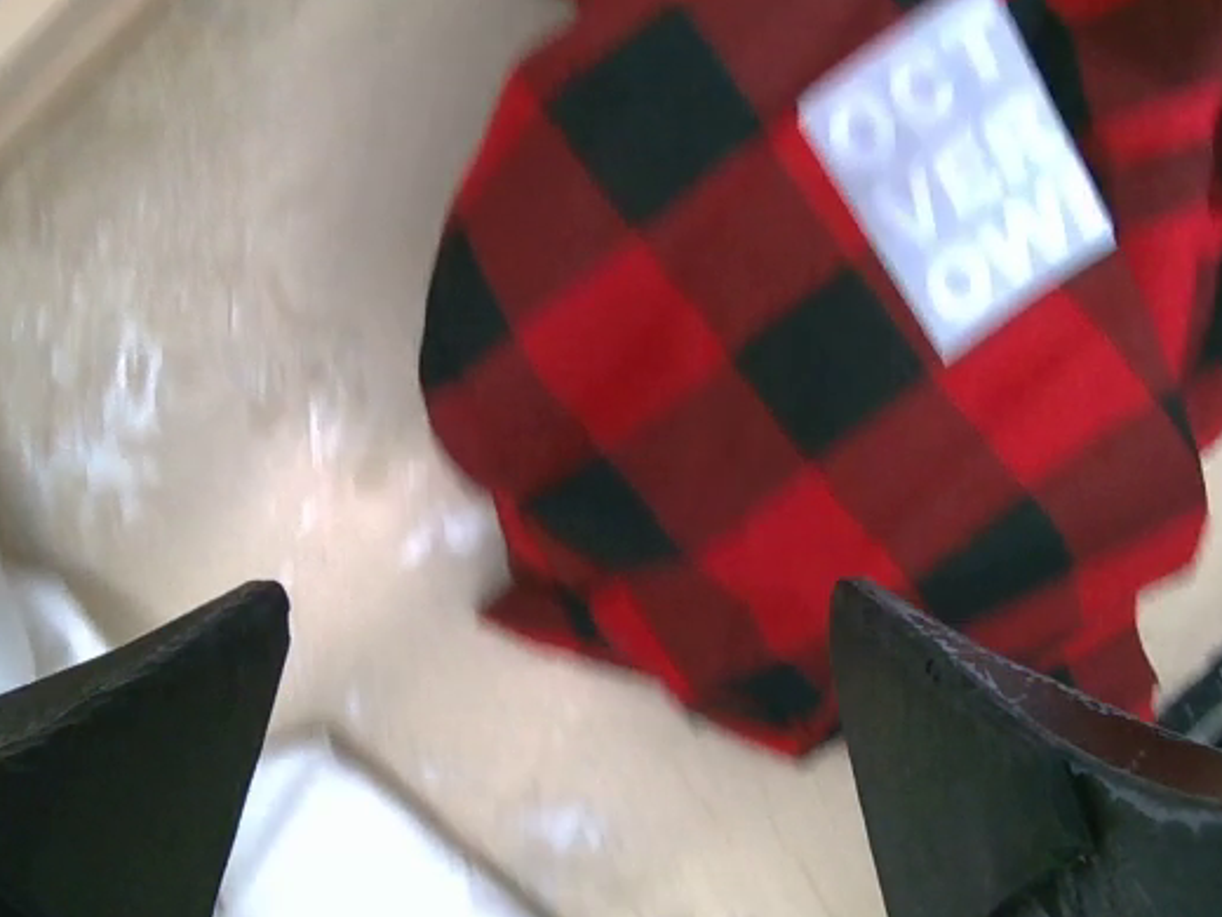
Tell me the x, y and z of the small tag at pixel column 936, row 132 as seen from the camera, in inches, with x right, y down, z forward. (3.0, -2.8, 8.2)
